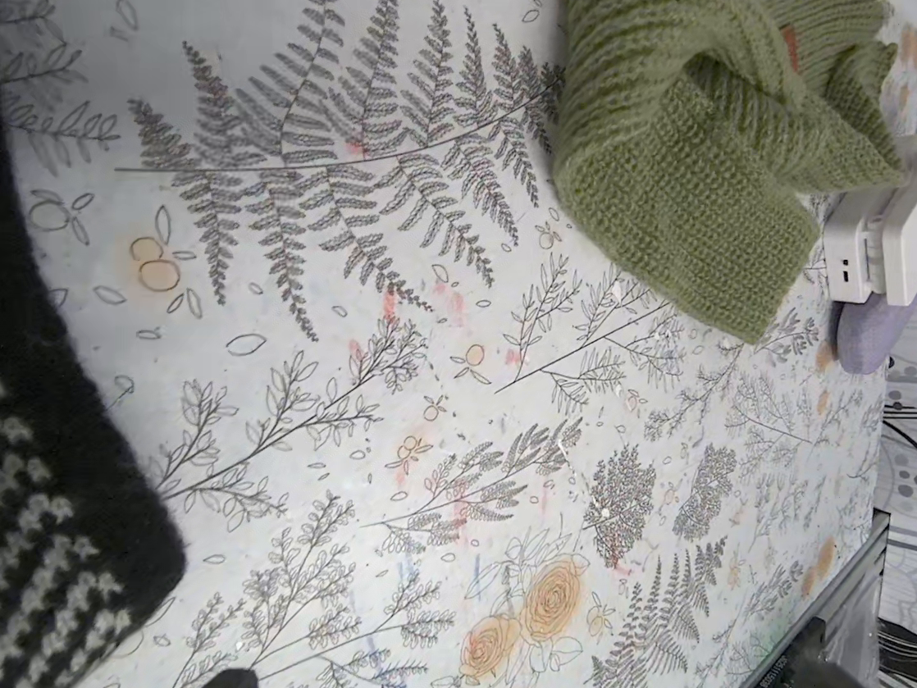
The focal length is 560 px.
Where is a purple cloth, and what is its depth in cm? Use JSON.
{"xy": [872, 321], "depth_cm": 44.0}
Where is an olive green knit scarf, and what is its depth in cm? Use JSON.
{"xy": [718, 110], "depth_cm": 25.3}
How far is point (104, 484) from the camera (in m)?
0.121
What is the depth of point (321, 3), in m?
0.160
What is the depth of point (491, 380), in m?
0.225
